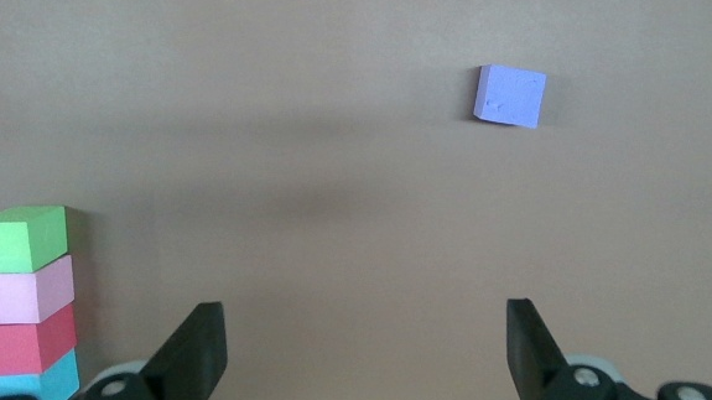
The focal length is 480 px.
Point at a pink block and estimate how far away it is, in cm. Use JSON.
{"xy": [31, 296], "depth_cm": 51.3}
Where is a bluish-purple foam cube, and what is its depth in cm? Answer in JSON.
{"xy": [510, 92], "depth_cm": 50.4}
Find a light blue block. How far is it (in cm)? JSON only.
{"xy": [53, 386], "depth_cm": 54.3}
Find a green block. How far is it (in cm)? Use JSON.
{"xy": [31, 229], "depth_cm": 52.5}
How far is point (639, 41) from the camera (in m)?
0.56
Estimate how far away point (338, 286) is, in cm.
59.6
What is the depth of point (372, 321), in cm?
60.1
